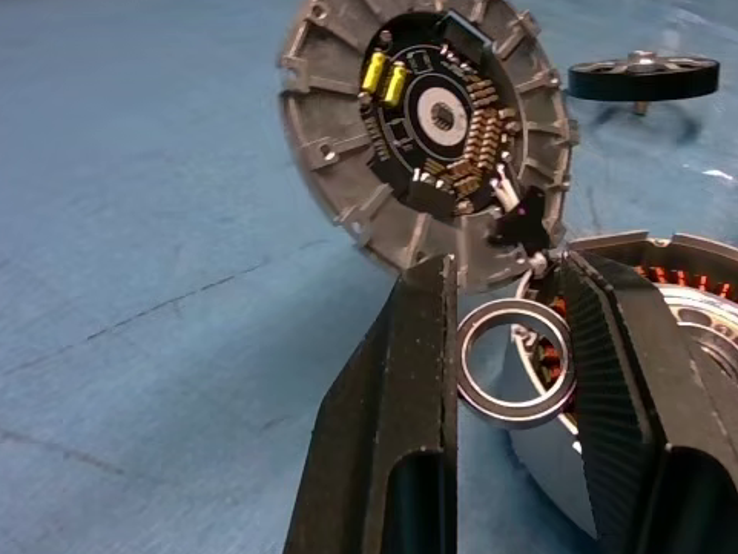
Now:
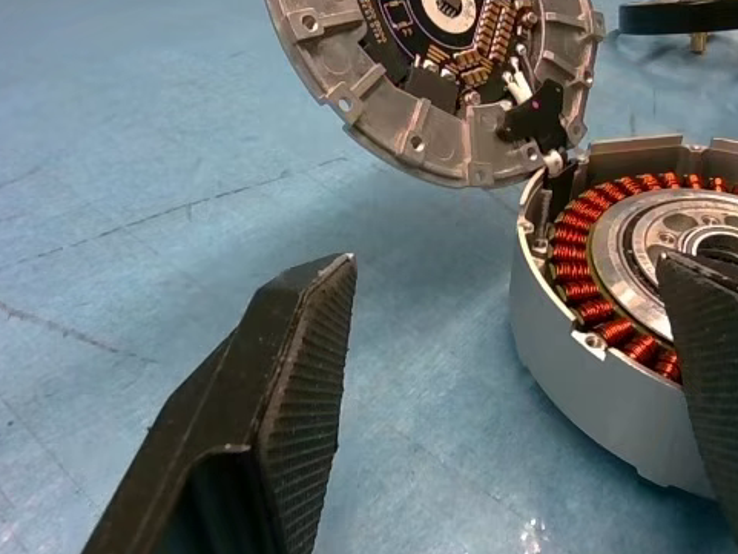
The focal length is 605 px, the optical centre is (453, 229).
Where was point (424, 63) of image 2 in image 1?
[422, 176]
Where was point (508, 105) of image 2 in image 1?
[497, 211]
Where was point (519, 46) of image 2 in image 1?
[504, 153]
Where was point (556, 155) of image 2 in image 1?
[540, 257]
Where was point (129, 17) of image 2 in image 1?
[79, 75]
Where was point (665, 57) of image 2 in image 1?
[612, 120]
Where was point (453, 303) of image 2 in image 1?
hidden
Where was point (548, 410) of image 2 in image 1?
[546, 505]
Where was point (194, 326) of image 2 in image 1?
[199, 437]
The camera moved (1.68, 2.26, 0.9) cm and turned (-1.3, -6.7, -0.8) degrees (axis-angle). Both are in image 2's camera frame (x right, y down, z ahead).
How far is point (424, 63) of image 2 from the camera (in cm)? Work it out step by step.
In image 1: (422, 176)
Lens distortion: small
Without the rotation = (422, 176) rotated by (1.3, 6.7, 0.8) degrees = (494, 162)
Parallax in y = 162 - 63 = 99 px
Pixels from centre = 162 - 229 = -67 px
Depth = (focal length · move down - pixels from centre · move ahead) / parallax = (605 · 2.26 - (-67) · 0.9) / 99 = (1367.3 - (-60.3)) / 99 = 1427.6 / 99 = 14.4 cm
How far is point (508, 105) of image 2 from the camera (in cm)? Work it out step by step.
In image 1: (497, 211)
Lens distortion: small
Without the rotation = (497, 211) rotated by (1.3, 6.7, 0.8) degrees = (569, 198)
Parallax in y = 198 - 105 = 93 px
Pixels from centre = 198 - 229 = -31 px
Depth = (focal length · move down - pixels from centre · move ahead) / parallax = (605 · 2.26 - (-31) · 0.9) / 93 = (1367.3 - (-27.9)) / 93 = 1395.2 / 93 = 15.0 cm
